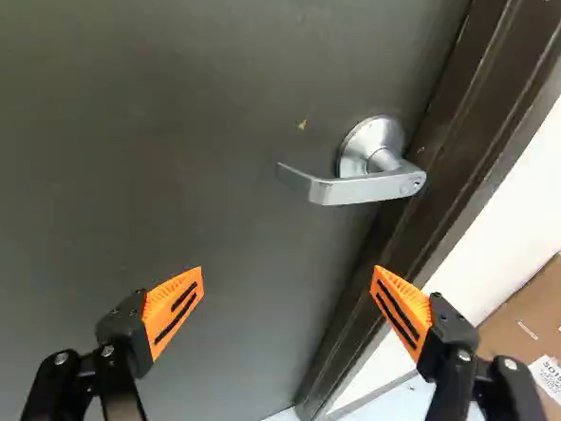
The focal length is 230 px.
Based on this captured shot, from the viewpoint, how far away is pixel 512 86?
0.19 meters

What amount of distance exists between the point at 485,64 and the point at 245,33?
215mm

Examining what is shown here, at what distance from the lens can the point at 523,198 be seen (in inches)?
12.11

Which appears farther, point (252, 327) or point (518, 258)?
point (518, 258)

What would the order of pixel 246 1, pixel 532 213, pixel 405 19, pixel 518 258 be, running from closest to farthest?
pixel 246 1 → pixel 405 19 → pixel 532 213 → pixel 518 258

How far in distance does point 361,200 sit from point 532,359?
100.5 centimetres

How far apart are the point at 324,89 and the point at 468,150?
160 millimetres

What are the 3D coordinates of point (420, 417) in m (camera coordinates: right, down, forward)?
(0.526, 0.775, 0.786)

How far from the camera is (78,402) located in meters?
0.10

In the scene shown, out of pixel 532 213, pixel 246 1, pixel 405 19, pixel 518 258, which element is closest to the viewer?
pixel 246 1

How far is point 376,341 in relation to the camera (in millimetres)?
403

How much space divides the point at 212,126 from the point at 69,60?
0.294ft

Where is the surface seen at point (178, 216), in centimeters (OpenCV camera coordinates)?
(-9.7, 0.6, 21.6)

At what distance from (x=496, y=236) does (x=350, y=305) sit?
262 millimetres

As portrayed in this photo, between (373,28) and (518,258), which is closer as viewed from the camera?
(373,28)

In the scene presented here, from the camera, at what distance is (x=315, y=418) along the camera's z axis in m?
0.65

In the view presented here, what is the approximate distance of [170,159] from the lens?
18.6 centimetres

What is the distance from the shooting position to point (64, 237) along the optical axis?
7.37 inches

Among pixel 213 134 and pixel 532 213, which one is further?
pixel 532 213

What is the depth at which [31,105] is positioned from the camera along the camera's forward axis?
0.14 metres

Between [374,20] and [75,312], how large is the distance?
39.4 centimetres

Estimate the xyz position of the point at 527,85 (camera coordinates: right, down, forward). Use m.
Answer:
(0.205, -0.104, 0.183)

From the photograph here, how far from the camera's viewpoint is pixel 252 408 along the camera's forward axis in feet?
2.02
